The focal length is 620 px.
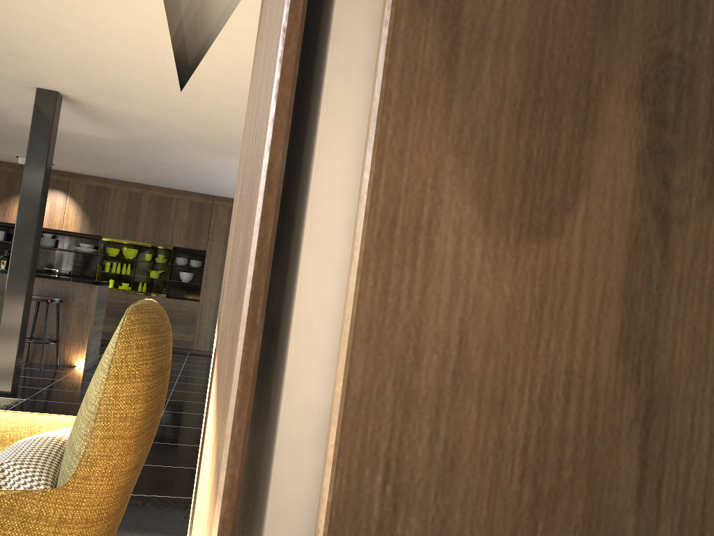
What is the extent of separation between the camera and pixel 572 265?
1.36ft

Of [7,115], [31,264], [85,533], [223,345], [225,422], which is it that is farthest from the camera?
[7,115]

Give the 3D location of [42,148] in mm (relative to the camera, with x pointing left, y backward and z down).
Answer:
(2773, -5446, -1128)

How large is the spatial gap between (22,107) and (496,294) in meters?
6.97

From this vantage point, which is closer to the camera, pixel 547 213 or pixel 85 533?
pixel 547 213

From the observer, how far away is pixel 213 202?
10.5m

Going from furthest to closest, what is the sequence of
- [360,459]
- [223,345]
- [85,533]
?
[85,533], [223,345], [360,459]

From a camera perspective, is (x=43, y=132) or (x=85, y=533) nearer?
(x=85, y=533)

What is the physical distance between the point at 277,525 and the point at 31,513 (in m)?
1.19

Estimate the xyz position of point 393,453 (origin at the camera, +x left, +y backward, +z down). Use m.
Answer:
(-0.02, -0.38, 0.11)

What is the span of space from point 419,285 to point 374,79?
0.44 ft

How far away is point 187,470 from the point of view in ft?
12.7

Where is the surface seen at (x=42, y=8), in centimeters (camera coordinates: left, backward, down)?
(191, -375, -162)

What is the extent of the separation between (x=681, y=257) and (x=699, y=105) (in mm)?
109

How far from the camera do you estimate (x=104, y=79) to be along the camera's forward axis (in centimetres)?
499

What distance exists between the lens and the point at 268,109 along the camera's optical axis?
41 cm

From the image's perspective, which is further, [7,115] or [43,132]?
[7,115]

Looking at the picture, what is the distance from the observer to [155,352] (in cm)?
153

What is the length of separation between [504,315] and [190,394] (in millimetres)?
6481

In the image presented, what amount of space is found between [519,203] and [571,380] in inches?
4.8

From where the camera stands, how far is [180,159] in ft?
25.7

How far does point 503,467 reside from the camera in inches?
15.8

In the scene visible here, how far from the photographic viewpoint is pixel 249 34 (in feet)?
12.3
